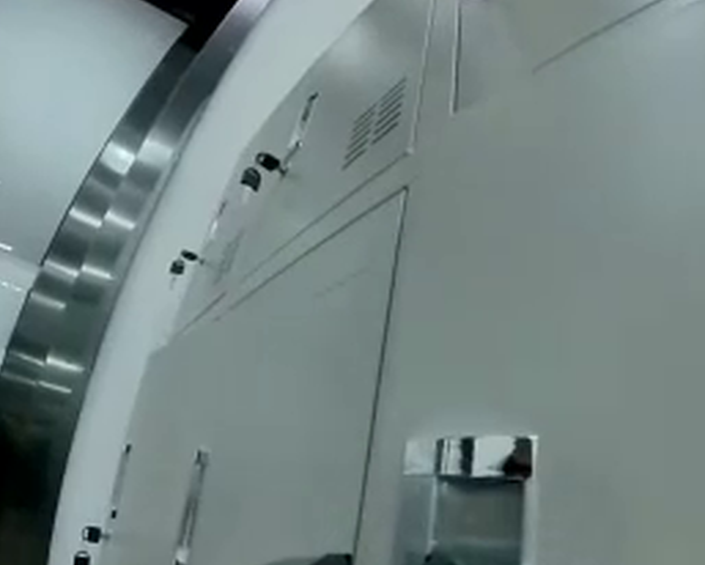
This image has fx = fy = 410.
Question: Can you tell how far the surface at (426,207) is from the camera (mm)? Number only.
Answer: 210

Question: Guess how far the surface at (591,127) is from the lens. Measure in mm. Number only.
Answer: 142

Question: From this vantage point, how far off is the handle at pixel (473,459) (mm)? Number only.
Answer: 115

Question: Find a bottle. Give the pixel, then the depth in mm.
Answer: no bottle visible

